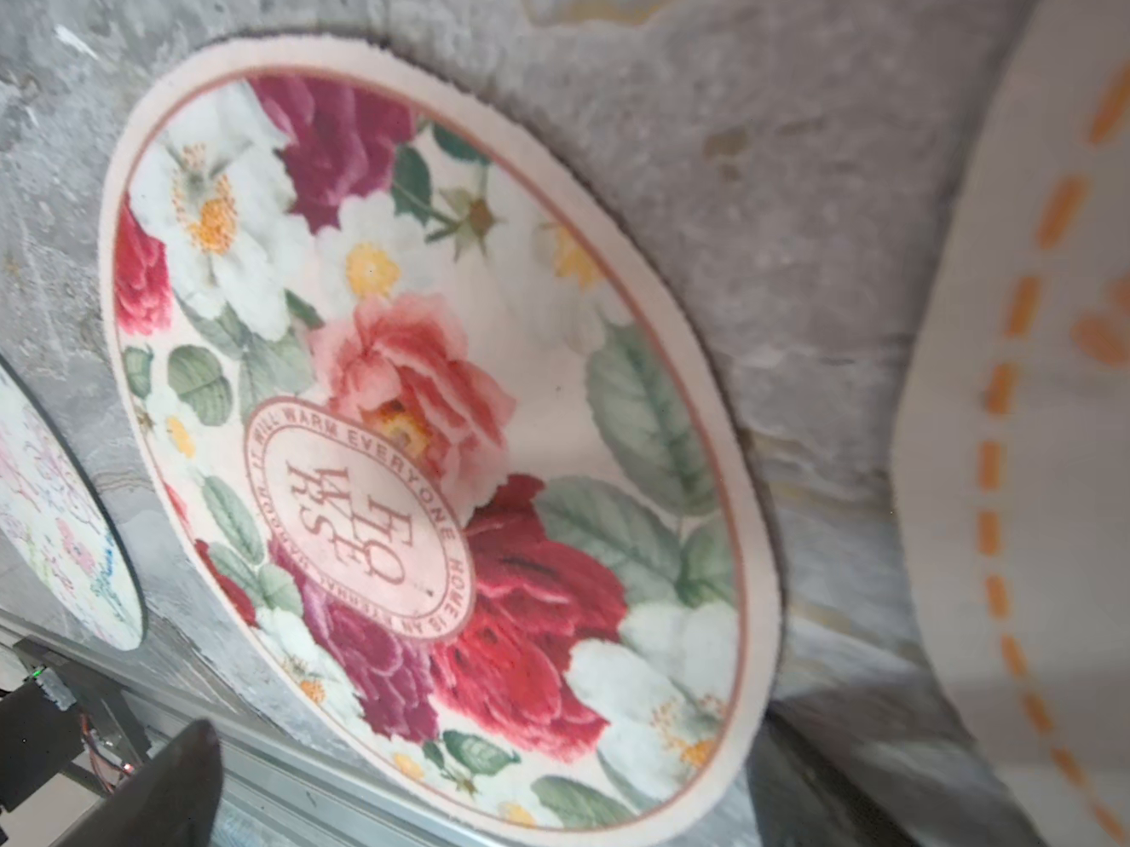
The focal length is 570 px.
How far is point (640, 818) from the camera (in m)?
0.124
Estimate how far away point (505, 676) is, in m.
0.128
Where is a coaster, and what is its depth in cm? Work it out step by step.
Position in the image: (429, 417)
Edges: (160, 80), (718, 798)
Size in the image = sqrt((718 - 160)^2 + (798 - 80)^2) = 909 px
Physical size: about 16.6 cm
Distance from the camera = focal length * physical size / size in the image = 570 * 16.6 / 909 = 10.4 cm
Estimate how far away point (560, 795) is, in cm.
13.7
